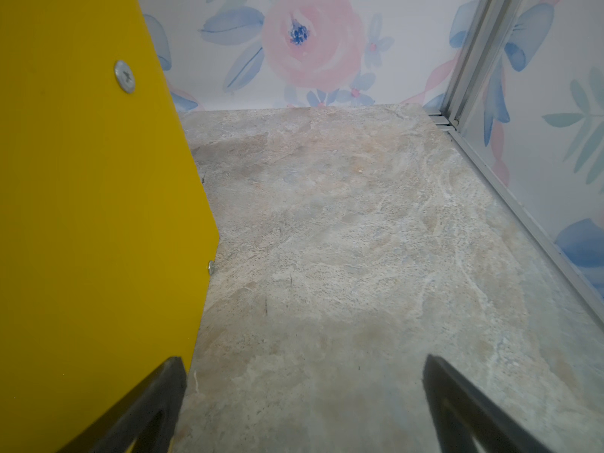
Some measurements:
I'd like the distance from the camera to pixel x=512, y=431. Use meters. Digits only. 0.064
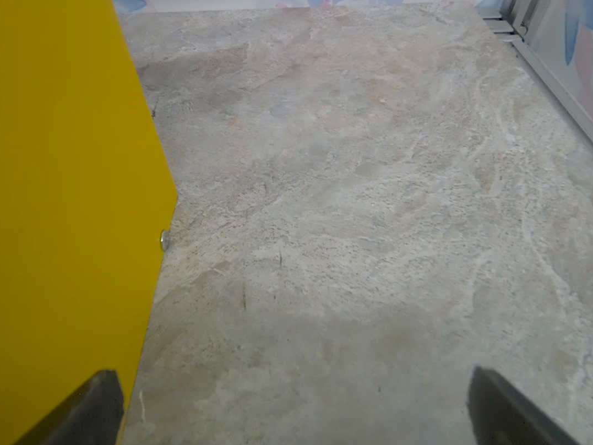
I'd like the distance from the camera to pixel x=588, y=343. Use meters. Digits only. 0.182
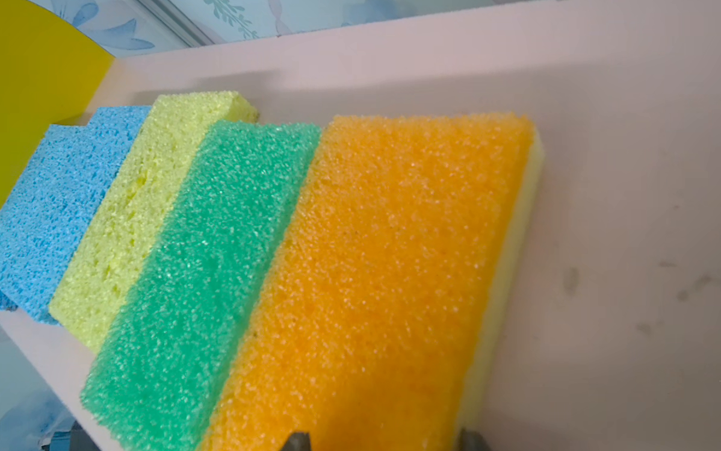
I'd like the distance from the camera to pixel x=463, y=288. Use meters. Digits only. 0.096
